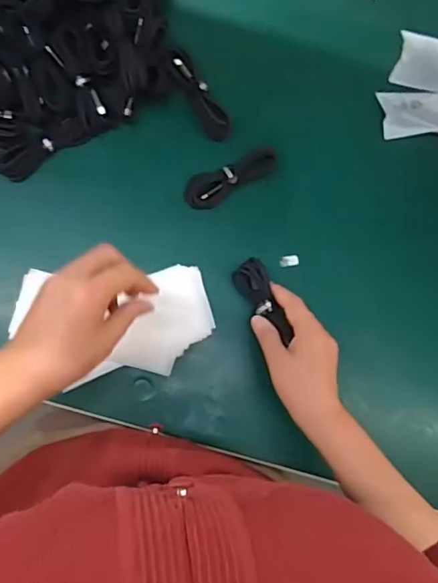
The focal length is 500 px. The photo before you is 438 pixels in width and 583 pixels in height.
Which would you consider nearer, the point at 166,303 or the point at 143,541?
the point at 143,541

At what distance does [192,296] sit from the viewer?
0.523 metres

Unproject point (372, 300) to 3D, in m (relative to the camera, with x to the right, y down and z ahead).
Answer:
(0.171, 0.010, 0.561)

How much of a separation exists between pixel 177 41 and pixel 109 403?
0.411m

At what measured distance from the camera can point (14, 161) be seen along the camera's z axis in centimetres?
51.7

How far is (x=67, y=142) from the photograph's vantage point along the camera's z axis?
0.529 meters

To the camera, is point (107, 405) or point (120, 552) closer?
point (120, 552)

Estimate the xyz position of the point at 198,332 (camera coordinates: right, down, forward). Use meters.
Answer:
(-0.022, 0.044, 0.524)

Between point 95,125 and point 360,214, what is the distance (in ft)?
1.014

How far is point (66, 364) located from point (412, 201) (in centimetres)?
42.7

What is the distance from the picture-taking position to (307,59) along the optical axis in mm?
573

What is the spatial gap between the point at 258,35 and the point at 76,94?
0.222 metres

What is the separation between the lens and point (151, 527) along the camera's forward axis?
210 mm

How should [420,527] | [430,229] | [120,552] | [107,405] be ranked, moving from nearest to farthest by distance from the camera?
[120,552] → [420,527] → [107,405] → [430,229]

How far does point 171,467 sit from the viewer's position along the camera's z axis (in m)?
0.359

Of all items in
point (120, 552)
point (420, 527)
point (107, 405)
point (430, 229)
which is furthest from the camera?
point (430, 229)

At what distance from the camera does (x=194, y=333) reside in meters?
0.523

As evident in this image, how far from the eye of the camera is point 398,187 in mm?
571

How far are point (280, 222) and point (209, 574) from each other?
0.407 m

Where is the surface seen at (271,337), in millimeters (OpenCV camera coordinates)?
(51, 45, 491)

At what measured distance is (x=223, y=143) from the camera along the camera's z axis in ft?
1.792

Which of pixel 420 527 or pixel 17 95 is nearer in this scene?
pixel 420 527

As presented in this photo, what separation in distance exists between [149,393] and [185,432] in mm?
55
